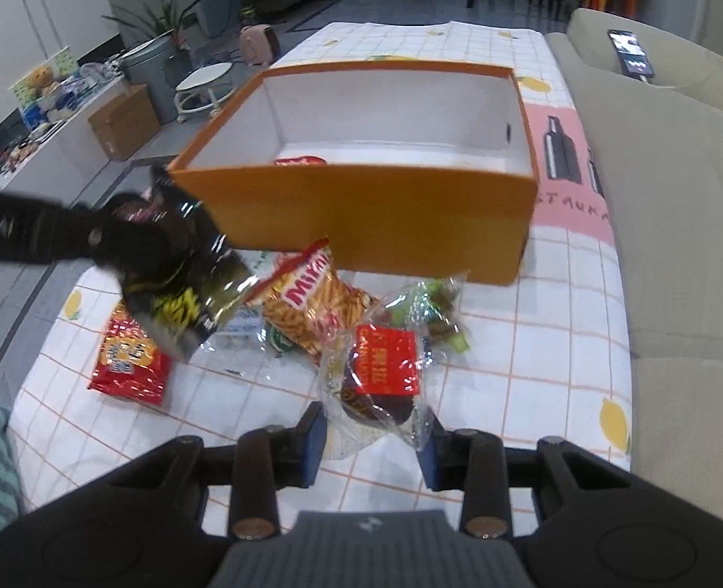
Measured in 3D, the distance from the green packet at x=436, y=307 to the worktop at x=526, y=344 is 3 inches.
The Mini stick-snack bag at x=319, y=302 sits 11 inches from the camera.
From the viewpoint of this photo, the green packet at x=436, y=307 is 11 inches away.
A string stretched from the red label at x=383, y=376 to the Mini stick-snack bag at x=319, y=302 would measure 6 inches.
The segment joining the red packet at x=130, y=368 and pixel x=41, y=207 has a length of 10 inches.
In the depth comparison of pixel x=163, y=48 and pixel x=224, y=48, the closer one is pixel x=163, y=48.
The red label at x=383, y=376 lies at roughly 5 inches from the camera.
